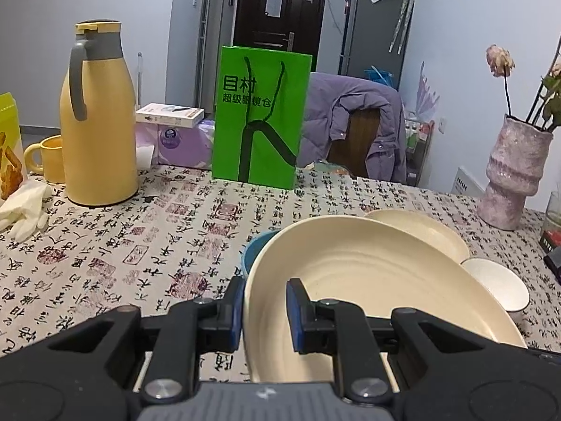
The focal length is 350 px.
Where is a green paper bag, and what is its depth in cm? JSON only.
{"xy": [263, 86], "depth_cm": 64.2}
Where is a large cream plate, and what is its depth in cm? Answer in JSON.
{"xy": [412, 222], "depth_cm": 61.0}
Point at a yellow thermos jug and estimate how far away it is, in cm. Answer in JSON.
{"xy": [97, 101], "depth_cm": 49.1}
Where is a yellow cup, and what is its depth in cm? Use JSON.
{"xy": [53, 169], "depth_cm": 61.2}
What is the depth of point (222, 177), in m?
0.726
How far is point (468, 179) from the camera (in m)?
1.465
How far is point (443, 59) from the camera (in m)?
1.912
